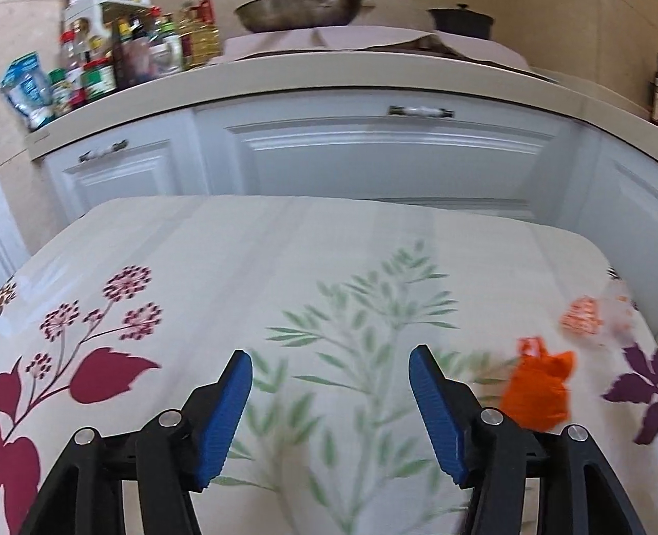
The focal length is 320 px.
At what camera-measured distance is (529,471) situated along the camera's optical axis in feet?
0.193

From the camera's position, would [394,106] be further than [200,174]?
No

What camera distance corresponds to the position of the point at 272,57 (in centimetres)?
40.8

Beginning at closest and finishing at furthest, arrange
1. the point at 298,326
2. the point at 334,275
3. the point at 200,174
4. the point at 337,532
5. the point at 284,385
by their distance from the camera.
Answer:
the point at 337,532, the point at 284,385, the point at 298,326, the point at 334,275, the point at 200,174

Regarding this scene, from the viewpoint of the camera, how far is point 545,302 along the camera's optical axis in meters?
0.218

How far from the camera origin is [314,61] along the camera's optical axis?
0.417 m

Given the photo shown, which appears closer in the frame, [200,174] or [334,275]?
[334,275]

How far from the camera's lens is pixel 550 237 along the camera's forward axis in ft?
0.979

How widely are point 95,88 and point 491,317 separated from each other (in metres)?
0.735

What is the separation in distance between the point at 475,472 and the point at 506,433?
13 mm

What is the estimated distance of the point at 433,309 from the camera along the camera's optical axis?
0.221 meters

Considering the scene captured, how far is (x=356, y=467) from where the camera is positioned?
13.4cm

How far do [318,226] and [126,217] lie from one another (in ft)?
0.937

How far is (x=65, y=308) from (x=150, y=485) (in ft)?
0.951

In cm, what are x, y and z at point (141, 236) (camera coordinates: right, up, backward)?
(-22.5, 3.9, -32.9)

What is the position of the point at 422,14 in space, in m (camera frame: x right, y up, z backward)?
(0.308, 0.848, -0.762)

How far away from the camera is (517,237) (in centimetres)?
29.6

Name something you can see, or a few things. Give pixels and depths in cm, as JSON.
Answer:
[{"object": "wok", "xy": [300, 9], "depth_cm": 50.2}, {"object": "floral tablecloth", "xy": [273, 266], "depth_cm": 26.8}, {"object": "orange crumpled wrapper", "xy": [538, 392], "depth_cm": 12.5}, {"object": "pale orange-and-white wrapper", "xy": [582, 316], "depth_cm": 19.2}]
